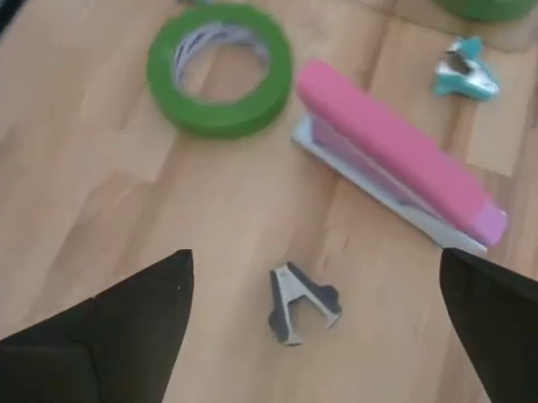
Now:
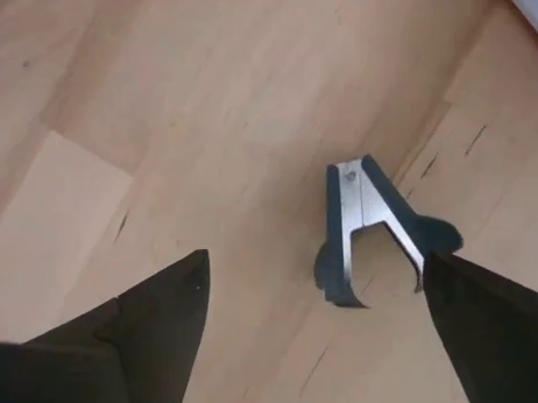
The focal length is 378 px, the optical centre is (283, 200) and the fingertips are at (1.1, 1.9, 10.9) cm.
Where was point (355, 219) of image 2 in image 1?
[289, 296]
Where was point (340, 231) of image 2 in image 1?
[281, 303]
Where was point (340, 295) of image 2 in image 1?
[286, 339]
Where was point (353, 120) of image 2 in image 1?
[279, 245]
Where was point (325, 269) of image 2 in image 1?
[276, 325]
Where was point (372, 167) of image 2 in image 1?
[292, 267]
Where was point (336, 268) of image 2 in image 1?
[282, 323]
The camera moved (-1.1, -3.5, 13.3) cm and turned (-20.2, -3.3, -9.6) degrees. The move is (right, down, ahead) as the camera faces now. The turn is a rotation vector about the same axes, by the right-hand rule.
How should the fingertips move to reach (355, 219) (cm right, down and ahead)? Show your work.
Match in image 1: (289, 296)
Lens distortion: small
With the camera's turn undone = (289, 296) rotated by (20.2, 3.3, 9.6) degrees = (306, 163)
Shift in y = 163 - 219 = -56 px
Pixels from centre = 163 - 200 = -37 px
Depth = (focal length * move down - pixels from centre * move ahead) / shift = (378 * (-3.5) - (-37) * 13.3) / (-56) = (-1323 - (-492.1)) / (-56) = -830.9 / (-56) = 14.8 cm
Right of the camera = (x - centre x) * depth / focal length = (355 - 283) * 14.8 / 378 = 2.8 cm
Down from the camera = (y - centre y) * depth / focal length = (219 - 200) * 14.8 / 378 = 0.7 cm
Offset = (right, down, depth) - fingertips = (2.8, 0.7, 14.8) - (1.1, 1.9, 10.9) = (1.7, -1.2, 3.9) cm
Would the fingertips close on that exact spot? no
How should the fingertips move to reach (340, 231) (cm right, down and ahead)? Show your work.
Match in image 1: (281, 303)
Lens distortion: small
With the camera's turn undone = (281, 303) rotated by (20.2, 3.3, 9.6) degrees = (297, 168)
Shift in y = 168 - 231 = -63 px
Pixels from centre = 168 - 200 = -32 px
Depth = (focal length * move down - pixels from centre * move ahead) / shift = (378 * (-3.5) - (-32) * 13.3) / (-63) = (-1323 - (-425.6)) / (-63) = -897.4 / (-63) = 14.2 cm
Right of the camera = (x - centre x) * depth / focal length = (340 - 283) * 14.2 / 378 = 2.1 cm
Down from the camera = (y - centre y) * depth / focal length = (231 - 200) * 14.2 / 378 = 1.2 cm
Offset = (right, down, depth) - fingertips = (2.1, 1.2, 14.2) - (1.1, 1.9, 10.9) = (1.0, -0.7, 3.3) cm
Would the fingertips close on that exact spot? no
